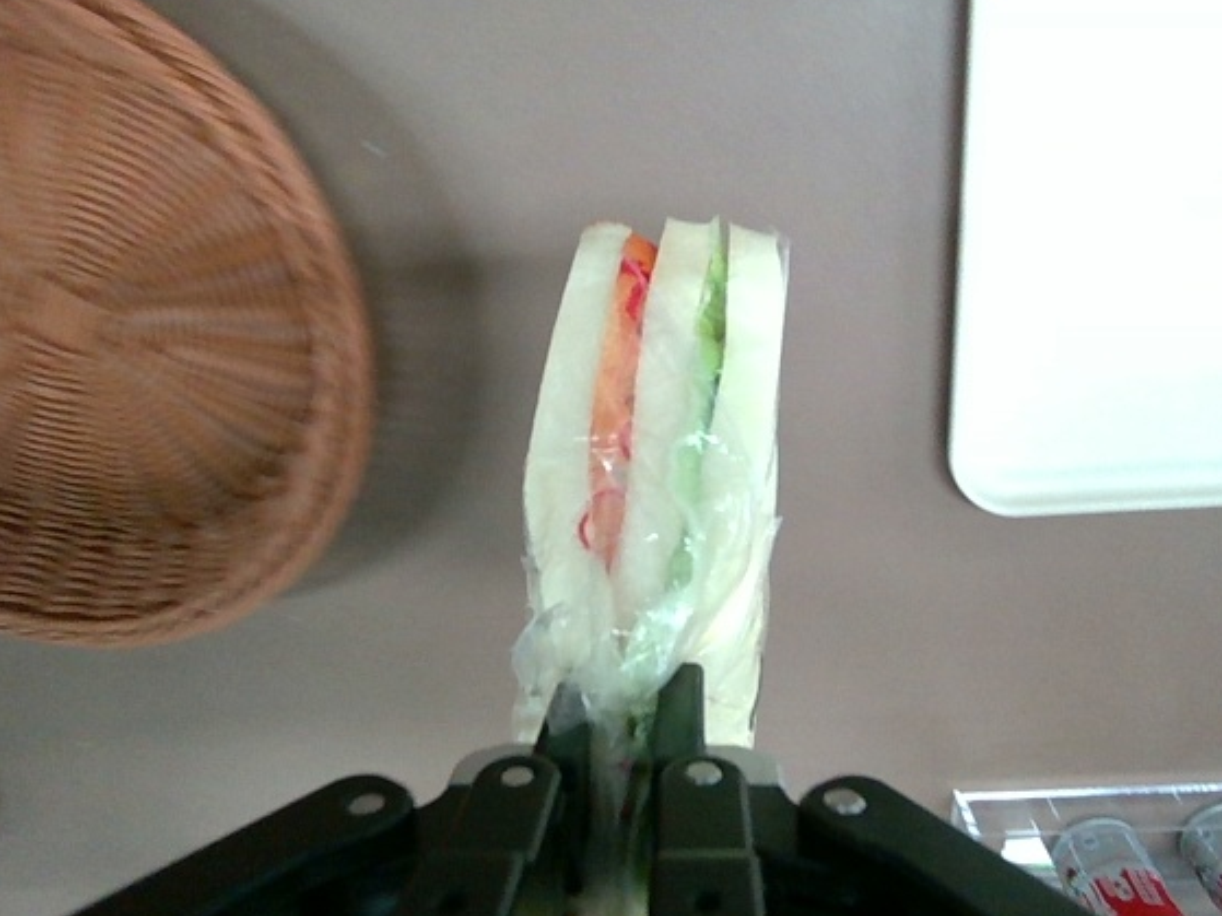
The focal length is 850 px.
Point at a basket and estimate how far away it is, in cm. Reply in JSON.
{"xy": [147, 335], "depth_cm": 37.4}
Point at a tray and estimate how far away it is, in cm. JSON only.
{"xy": [1185, 204], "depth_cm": 36.4}
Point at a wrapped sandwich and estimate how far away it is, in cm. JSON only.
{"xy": [661, 466], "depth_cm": 14.5}
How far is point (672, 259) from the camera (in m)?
0.170
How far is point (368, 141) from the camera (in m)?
0.358
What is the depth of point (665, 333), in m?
0.157
